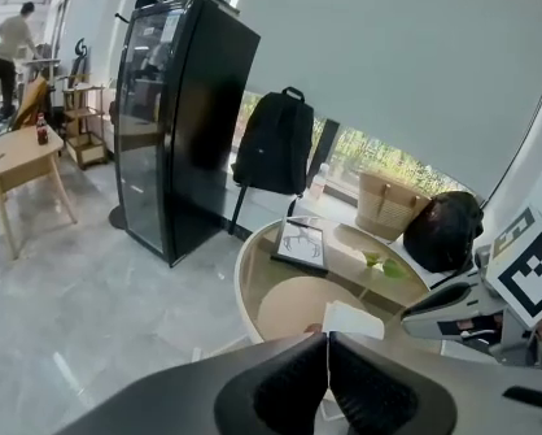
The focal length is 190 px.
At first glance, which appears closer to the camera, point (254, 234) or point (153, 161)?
point (254, 234)

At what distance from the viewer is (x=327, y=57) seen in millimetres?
861

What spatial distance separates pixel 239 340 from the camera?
59.3 cm

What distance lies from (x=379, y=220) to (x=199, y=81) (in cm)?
96.8

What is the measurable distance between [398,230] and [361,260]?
43.1 centimetres

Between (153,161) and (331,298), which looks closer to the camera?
(331,298)

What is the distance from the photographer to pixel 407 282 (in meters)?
0.53

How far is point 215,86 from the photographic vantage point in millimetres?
767

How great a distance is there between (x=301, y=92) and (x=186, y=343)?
1.26 metres

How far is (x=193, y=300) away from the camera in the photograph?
0.88 meters

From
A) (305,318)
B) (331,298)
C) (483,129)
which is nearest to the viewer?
(305,318)

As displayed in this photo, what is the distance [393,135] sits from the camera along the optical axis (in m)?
0.83

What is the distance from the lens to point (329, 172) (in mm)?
1136

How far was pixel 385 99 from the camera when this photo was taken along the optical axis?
79.1 cm

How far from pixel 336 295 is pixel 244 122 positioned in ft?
3.48

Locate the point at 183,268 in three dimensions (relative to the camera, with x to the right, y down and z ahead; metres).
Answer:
(-0.469, 0.255, 1.029)

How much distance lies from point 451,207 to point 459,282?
0.70m

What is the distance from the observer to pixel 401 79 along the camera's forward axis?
2.356ft

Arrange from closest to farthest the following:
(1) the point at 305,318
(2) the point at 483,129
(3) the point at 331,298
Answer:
(1) the point at 305,318
(3) the point at 331,298
(2) the point at 483,129

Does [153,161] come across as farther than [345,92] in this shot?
No

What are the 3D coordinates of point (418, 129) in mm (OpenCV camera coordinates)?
(693, -467, 754)

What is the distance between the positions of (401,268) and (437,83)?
2.991ft

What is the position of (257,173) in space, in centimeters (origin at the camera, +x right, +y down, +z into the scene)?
(-7.1, -21.8, 99.5)
